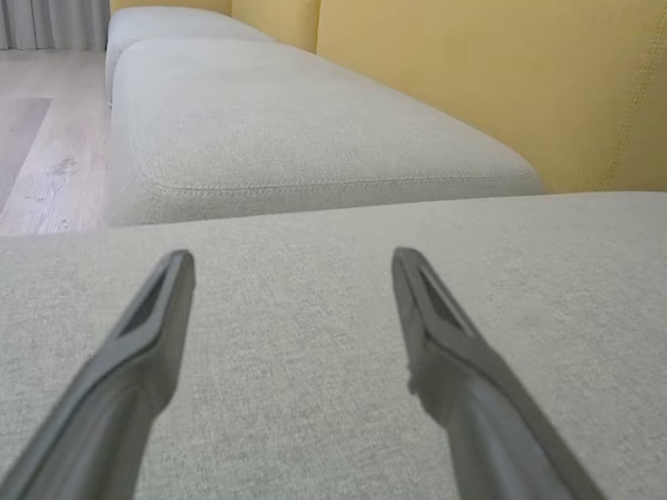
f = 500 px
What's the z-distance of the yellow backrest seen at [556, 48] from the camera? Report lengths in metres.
Approx. 0.722 metres.

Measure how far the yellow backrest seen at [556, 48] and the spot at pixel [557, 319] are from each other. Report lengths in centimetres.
Approx. 58.6 centimetres.

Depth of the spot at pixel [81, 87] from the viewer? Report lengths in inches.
Approx. 85.3 inches.

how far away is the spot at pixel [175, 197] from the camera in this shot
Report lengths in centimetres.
Approx. 51.1 centimetres.

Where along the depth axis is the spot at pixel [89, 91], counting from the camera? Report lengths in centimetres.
Approx. 214.8 centimetres.

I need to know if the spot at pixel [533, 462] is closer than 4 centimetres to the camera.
No.

